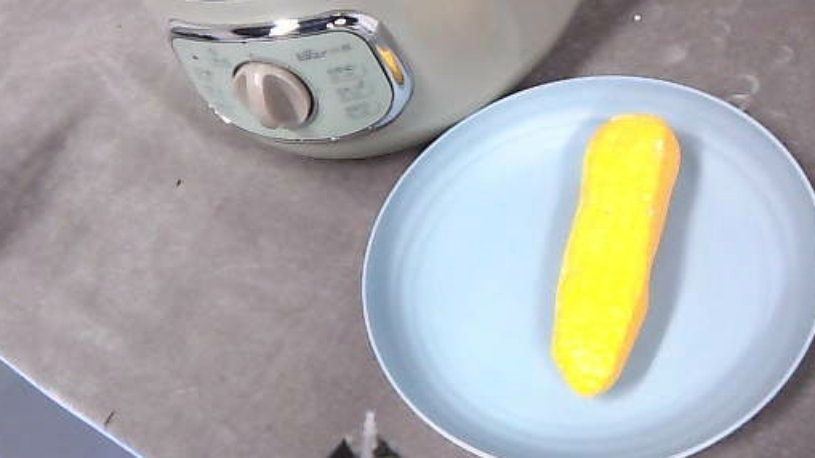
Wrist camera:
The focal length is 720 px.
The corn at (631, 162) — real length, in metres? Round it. 0.13 m
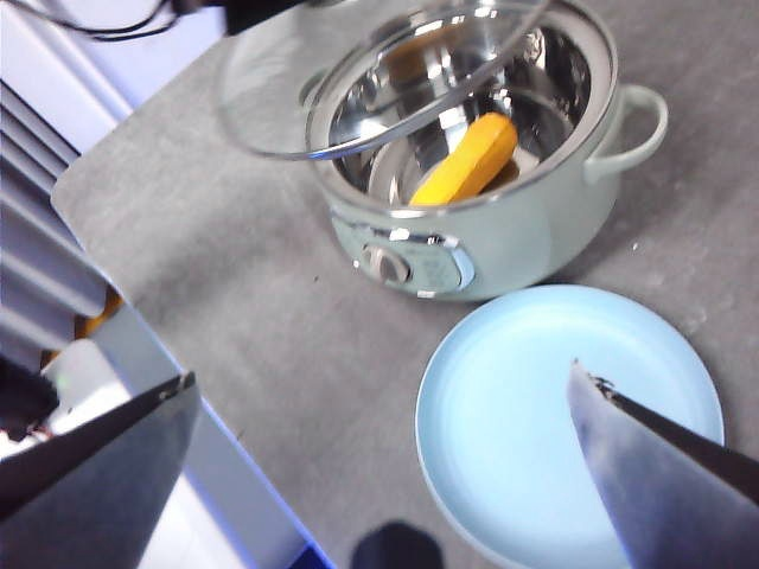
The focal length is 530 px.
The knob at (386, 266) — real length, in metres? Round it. 0.04 m
